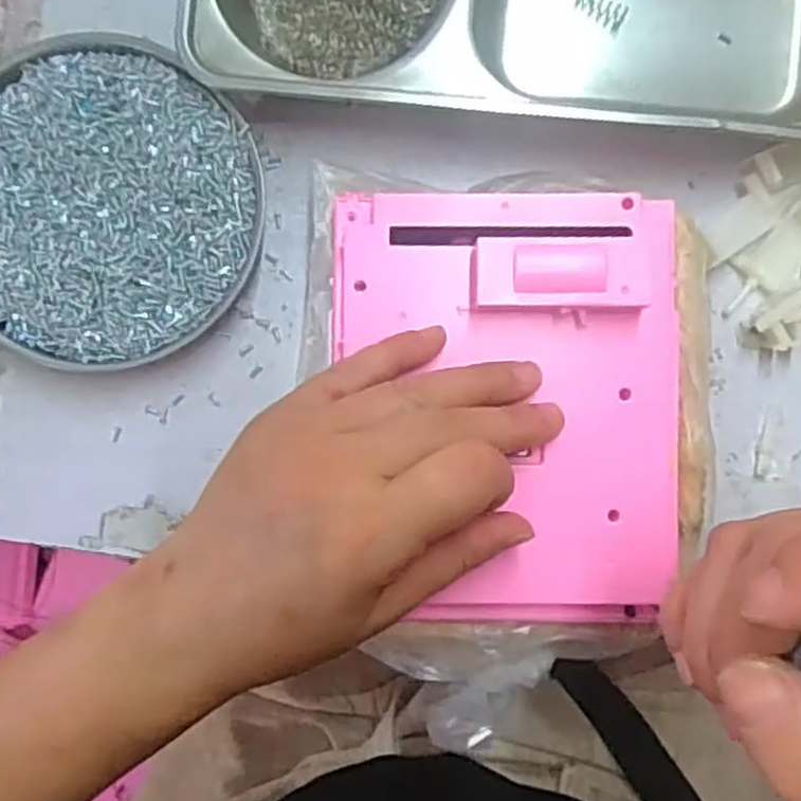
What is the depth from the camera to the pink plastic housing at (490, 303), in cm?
29.2
